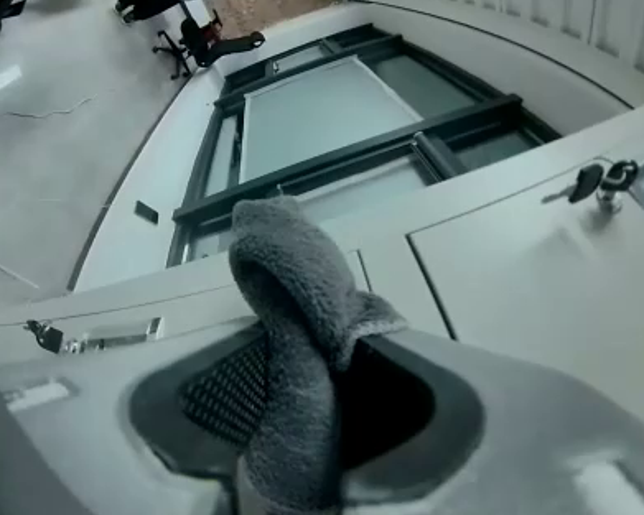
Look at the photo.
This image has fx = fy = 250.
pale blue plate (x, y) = pale blue plate not visible
